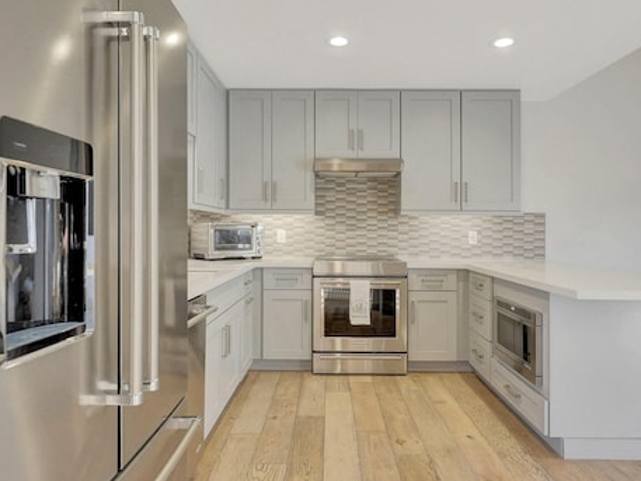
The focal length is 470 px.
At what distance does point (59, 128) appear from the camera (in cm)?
69

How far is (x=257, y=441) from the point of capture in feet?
8.36

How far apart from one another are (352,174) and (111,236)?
11.6ft

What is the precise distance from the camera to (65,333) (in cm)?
72

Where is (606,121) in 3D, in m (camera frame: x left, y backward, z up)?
(-2.53, -4.06, 1.06)

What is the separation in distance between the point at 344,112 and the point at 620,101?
2.43 metres

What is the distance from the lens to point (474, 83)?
12.4 feet

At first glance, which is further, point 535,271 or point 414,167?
point 414,167

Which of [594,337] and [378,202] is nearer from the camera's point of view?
[594,337]

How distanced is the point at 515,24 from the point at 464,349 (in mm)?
2416

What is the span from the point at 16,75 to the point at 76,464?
0.58 meters

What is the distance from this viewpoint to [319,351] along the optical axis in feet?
12.4

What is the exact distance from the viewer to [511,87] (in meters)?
3.85

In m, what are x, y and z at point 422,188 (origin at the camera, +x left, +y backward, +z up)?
(-0.88, -3.99, 0.45)

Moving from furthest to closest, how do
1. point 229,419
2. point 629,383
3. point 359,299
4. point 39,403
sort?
point 359,299, point 229,419, point 629,383, point 39,403

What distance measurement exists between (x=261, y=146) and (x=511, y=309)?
237 centimetres

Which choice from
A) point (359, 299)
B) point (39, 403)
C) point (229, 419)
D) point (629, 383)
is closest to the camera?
point (39, 403)

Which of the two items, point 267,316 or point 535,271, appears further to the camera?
point 267,316

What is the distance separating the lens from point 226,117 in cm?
399

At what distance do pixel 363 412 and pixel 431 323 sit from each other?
3.73 ft

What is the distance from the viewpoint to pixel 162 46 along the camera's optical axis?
1069mm

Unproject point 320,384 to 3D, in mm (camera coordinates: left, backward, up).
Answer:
(-4, -3522, -1080)

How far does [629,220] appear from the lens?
406cm
